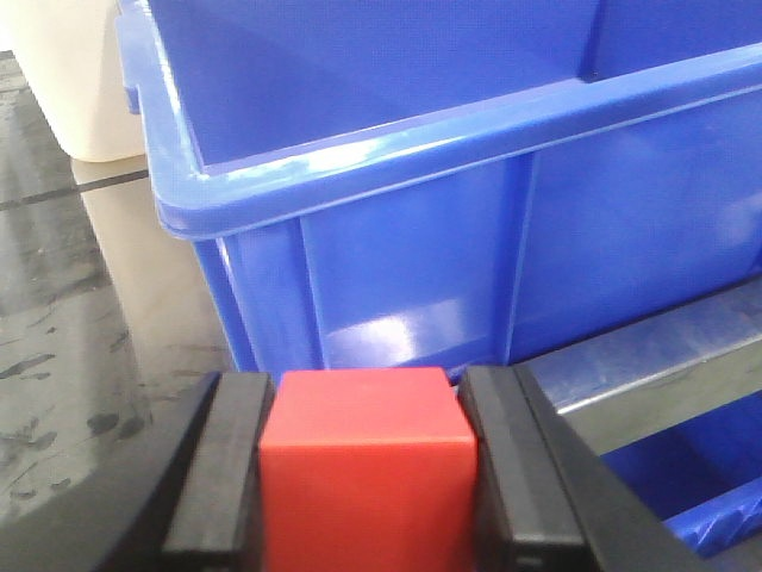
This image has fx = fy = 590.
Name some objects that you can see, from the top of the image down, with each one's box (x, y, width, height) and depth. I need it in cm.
- blue plastic bin: [118, 0, 644, 374]; 24.3 cm
- beige plastic container: [0, 0, 144, 162]; 48.1 cm

